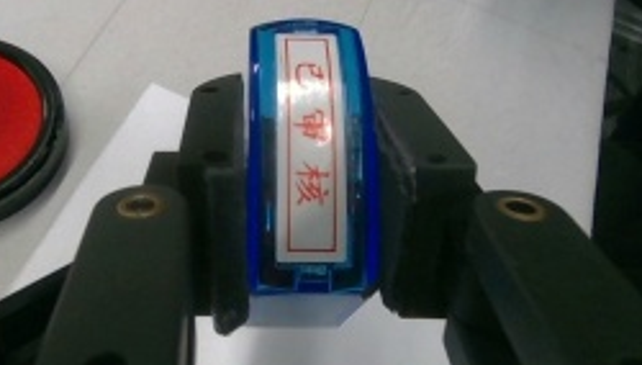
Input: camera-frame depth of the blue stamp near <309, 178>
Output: 8 cm
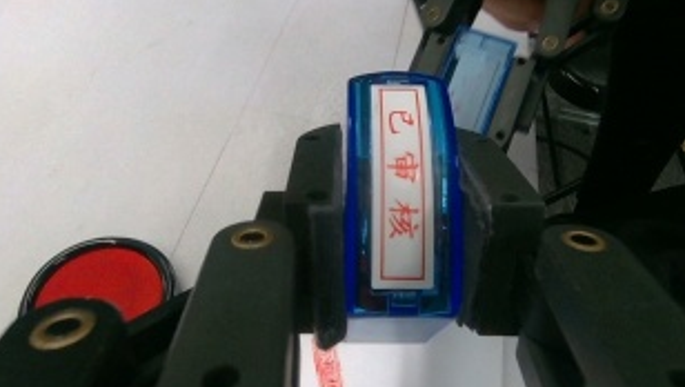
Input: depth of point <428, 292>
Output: 9 cm
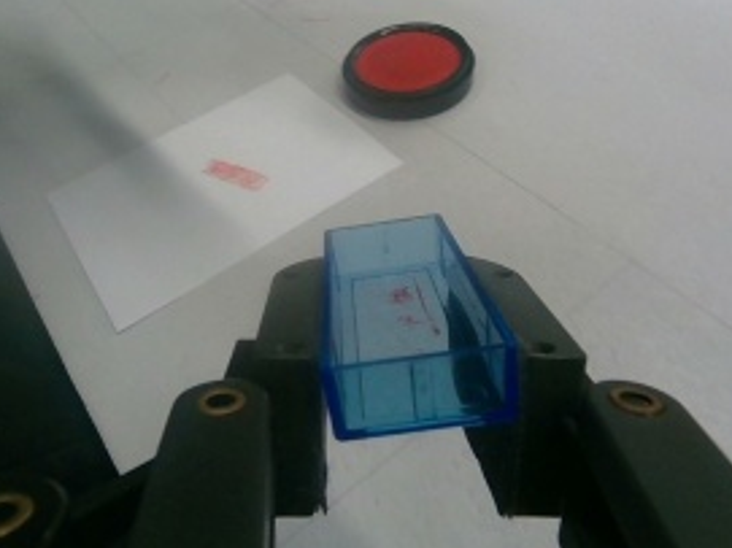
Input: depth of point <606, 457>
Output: 7 cm
